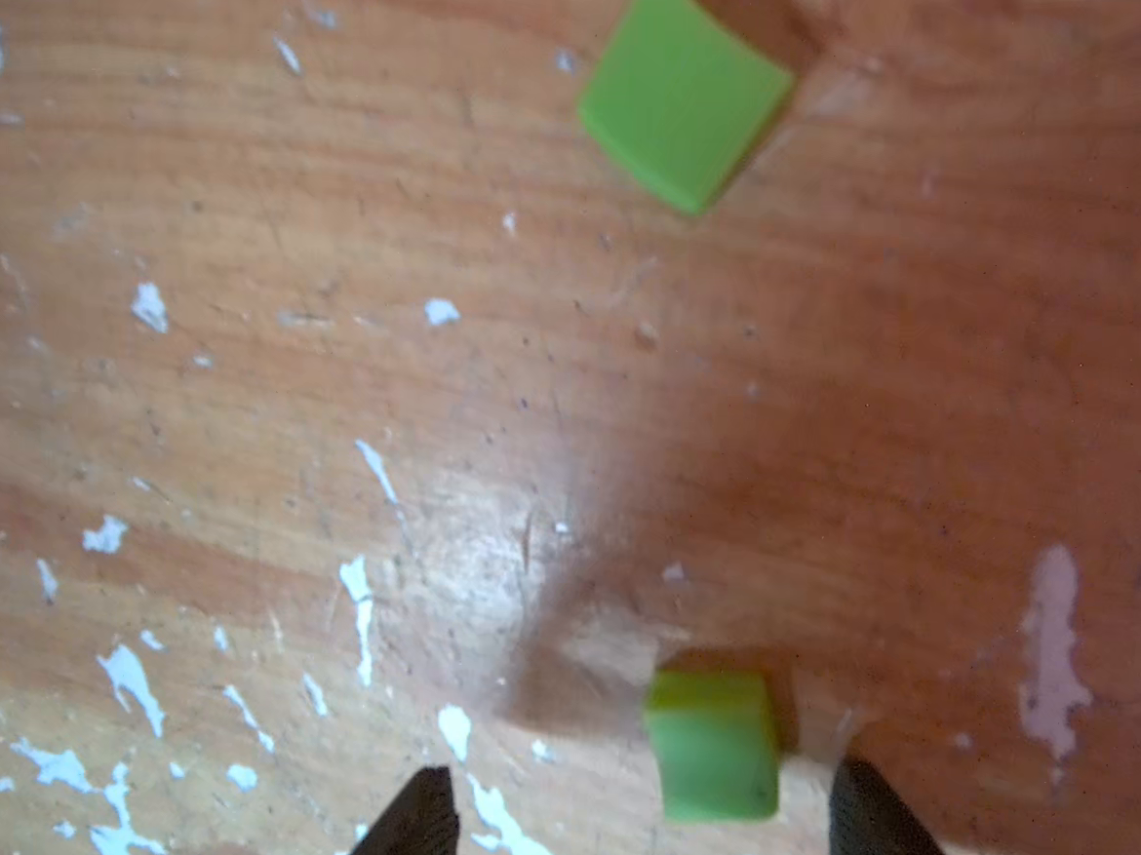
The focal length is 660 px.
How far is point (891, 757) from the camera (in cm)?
9.3
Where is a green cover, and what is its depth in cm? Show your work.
Pixel: (681, 98)
Opposite edges: (609, 45), (750, 147)
Size in the image = √((750 − 609)² + (147 − 45)²) = 174 px
Actual size ≈ 1.8 cm
Distance = focal length × actual size / size in the image = 660 × 1.8 / 174 = 6.8 cm
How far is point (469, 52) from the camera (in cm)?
8.1
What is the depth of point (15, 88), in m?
0.10
